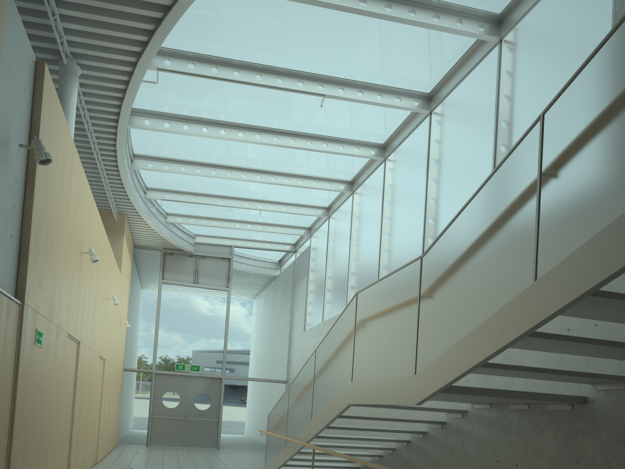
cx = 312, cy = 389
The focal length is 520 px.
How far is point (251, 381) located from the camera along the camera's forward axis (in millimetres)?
15608

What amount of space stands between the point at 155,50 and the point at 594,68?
5.13m

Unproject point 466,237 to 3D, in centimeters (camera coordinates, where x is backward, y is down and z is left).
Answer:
(-368, -108, -110)

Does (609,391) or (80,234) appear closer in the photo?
(609,391)

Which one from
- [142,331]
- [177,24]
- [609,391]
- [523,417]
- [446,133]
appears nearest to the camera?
[609,391]

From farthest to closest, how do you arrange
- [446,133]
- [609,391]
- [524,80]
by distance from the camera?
[446,133] → [524,80] → [609,391]

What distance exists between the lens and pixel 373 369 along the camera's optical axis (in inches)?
204

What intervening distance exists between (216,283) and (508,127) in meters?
10.8

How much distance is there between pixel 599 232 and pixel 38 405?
16.0ft

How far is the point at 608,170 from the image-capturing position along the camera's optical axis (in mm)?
2498

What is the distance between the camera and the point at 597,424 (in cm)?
437

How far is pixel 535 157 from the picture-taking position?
3.03 m

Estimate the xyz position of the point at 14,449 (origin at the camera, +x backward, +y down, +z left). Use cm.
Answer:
(-434, 50, 249)

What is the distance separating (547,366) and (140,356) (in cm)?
1213

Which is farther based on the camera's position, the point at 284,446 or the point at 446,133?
the point at 284,446

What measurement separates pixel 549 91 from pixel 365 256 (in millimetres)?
5018

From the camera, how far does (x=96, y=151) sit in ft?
28.3

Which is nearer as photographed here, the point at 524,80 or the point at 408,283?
the point at 408,283

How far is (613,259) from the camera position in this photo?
241 cm

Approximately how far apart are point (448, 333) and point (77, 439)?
5.84m

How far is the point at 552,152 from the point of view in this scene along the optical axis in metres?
2.89

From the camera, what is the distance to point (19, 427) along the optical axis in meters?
4.43

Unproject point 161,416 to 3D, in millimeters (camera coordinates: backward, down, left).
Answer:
(-14803, 770, 4313)
